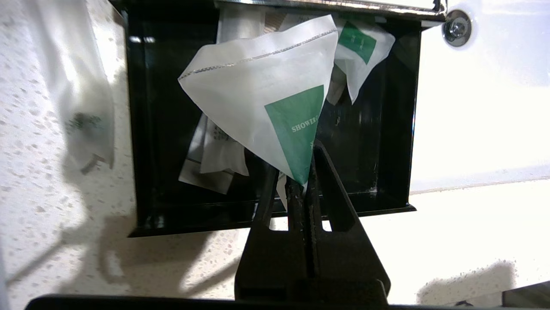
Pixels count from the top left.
Depth estimate for point 459,291, please.
a) 76.6 centimeters
b) 49.0 centimeters
c) 31.3 centimeters
Answer: c)
Say which is nearer to the lens: point 190,46 or point 342,160.
a) point 190,46
b) point 342,160
Answer: a)
How far away from the viewer does point 461,62 sit?
a) 74.6 centimeters
b) 47.7 centimeters
Answer: b)
What's the length of the vector from point 342,160 to point 160,120?
a) 7.3 centimeters
b) 15.5 centimeters
c) 32.7 centimeters
d) 3.5 centimeters
Answer: b)
Camera distance of point 160,120?
a) 21.0 centimeters
b) 44.0 centimeters
Answer: a)
